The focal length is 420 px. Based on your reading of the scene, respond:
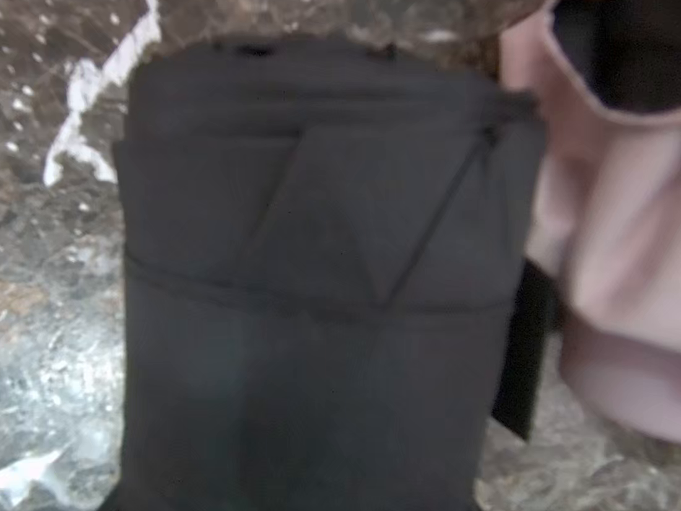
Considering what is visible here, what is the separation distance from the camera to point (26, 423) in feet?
0.270

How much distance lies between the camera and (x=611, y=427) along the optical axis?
111 millimetres

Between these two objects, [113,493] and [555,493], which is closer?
[113,493]

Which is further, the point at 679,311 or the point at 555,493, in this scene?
the point at 555,493

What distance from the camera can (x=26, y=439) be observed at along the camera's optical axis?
0.271ft

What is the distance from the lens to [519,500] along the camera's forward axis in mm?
111

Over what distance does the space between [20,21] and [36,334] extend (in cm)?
5.9

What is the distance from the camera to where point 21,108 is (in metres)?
0.071

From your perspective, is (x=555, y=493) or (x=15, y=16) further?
(x=555, y=493)

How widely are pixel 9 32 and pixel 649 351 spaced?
0.119 meters

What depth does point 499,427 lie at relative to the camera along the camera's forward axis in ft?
0.348

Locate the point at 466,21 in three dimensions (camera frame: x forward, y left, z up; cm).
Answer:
(8.7, -2.3, 4.2)

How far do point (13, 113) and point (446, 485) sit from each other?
9.8cm

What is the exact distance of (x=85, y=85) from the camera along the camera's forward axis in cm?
7.3

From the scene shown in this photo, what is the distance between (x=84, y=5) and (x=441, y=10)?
6.8cm

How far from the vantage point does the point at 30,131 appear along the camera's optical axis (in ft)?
0.238

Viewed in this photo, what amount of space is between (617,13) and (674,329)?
4.1 centimetres

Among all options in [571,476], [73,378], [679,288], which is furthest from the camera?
[571,476]

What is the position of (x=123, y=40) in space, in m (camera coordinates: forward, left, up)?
(0.073, 0.042, 0.039)

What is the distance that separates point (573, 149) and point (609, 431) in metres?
0.072

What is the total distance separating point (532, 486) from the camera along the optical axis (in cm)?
11.1

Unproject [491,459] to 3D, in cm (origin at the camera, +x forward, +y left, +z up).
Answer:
(10.7, -3.4, -4.5)

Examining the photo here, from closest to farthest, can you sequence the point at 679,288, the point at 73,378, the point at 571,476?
1. the point at 679,288
2. the point at 73,378
3. the point at 571,476
